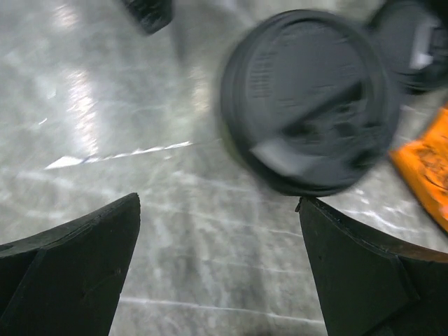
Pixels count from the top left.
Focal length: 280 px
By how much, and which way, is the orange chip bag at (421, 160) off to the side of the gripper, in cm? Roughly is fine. right 18cm
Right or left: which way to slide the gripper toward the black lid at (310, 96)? right
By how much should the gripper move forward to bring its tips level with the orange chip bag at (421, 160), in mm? 81mm
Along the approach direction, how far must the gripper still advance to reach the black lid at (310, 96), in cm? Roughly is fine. 2cm
